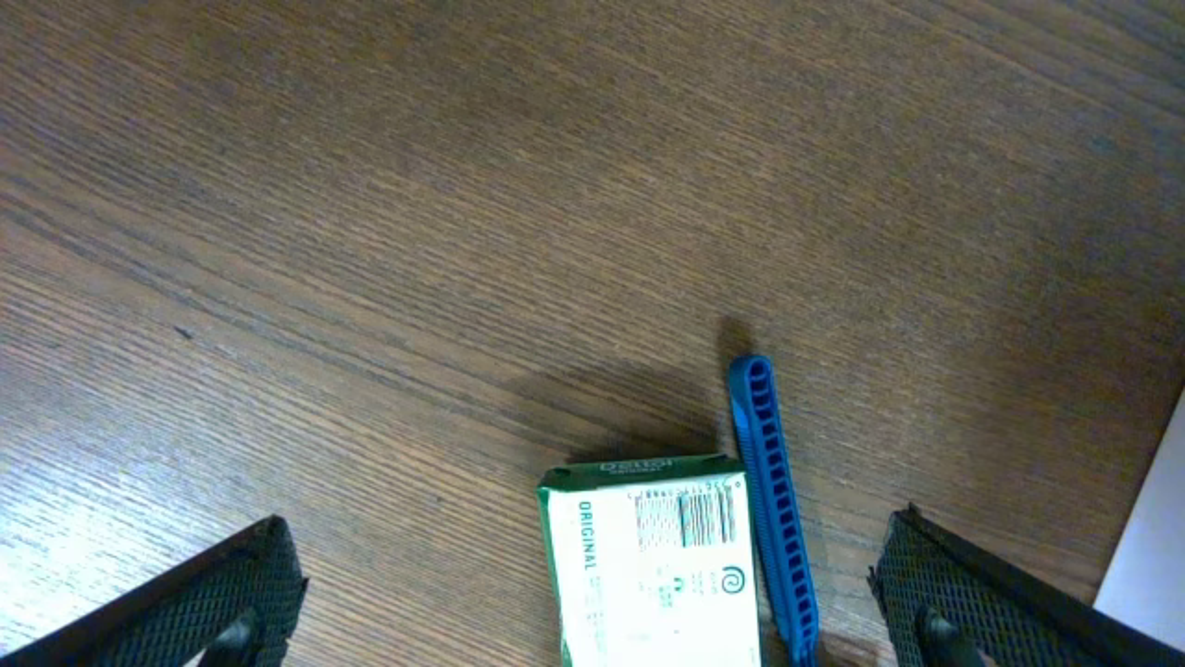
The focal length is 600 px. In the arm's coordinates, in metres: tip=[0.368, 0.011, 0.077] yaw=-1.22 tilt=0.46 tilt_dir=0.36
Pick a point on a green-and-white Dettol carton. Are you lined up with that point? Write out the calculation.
Green-and-white Dettol carton: at (648, 538)
Where the gripper would land: (592, 446)
Error right in the image ≈ 0.015 m
Error up in the image ≈ -0.018 m
Image right, in the arm's axes = (cos(yaw), sin(yaw)) = (cos(-1.22), sin(-1.22)) = (0.344, -0.939)
Image up, in the arm's axes = (-sin(yaw), cos(yaw)) = (0.939, 0.344)
Move = error right × image right + error up × image up = 0.015 × (0.344, -0.939) + (-0.018) × (0.939, 0.344) = (-0.012, -0.020) m
New position = tip + move = (0.368, 0.011) + (-0.012, -0.020) = (0.356, -0.009) m
Length of the move = √((-0.012)² + (-0.020)²) = 0.023 m
Lined up (within 0.02 m)? 0.023 ≥ 0.02, so no
